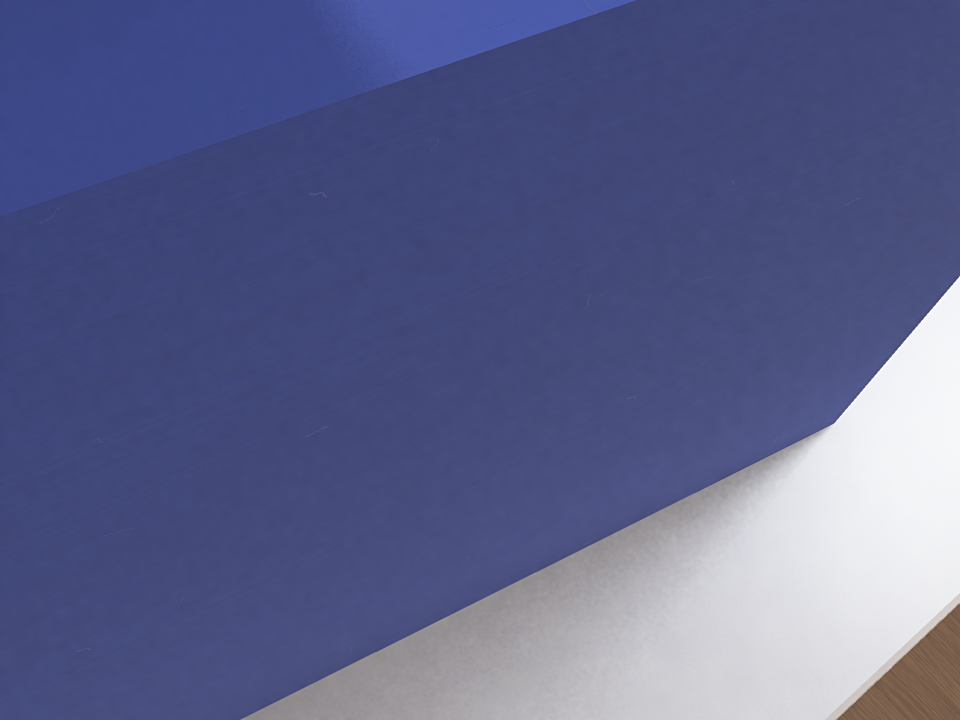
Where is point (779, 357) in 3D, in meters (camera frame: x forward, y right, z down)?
(0.749, 0.084, -0.001)

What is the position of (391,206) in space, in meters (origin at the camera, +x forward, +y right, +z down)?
(0.489, -0.016, -0.028)

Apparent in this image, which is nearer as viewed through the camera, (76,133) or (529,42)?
(76,133)

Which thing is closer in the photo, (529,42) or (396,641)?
(529,42)

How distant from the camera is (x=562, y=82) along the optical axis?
489mm

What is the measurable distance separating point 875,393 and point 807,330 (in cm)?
13.9

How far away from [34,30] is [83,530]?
138 millimetres

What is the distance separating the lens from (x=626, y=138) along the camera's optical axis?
0.533 metres

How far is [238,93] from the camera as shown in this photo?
43.2cm

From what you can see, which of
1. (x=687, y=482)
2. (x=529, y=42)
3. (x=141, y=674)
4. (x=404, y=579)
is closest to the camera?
(x=529, y=42)

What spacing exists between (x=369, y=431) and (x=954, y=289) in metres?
0.380

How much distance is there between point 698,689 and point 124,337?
356 mm

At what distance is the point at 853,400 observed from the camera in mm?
850

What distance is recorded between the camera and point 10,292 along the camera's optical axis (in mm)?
424

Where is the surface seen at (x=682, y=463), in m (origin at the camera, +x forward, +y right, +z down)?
(0.783, 0.059, 0.030)

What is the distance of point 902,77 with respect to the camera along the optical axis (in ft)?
1.992

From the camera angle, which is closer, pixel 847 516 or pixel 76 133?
pixel 76 133

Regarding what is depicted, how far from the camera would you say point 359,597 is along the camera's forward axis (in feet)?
2.275

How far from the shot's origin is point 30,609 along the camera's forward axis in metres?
0.551

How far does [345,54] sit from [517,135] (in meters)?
0.061

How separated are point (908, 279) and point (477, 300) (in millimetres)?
239

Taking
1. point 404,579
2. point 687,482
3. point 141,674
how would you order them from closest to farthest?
1. point 141,674
2. point 404,579
3. point 687,482

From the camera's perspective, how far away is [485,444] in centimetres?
64.8
